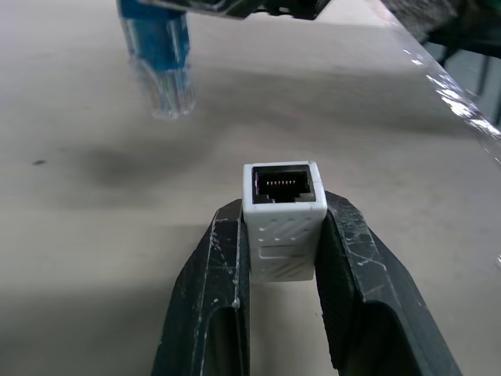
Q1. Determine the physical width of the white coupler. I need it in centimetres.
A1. 1.9cm.

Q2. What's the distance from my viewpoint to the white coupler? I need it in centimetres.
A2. 7.7cm.

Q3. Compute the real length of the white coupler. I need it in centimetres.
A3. 3.5cm.

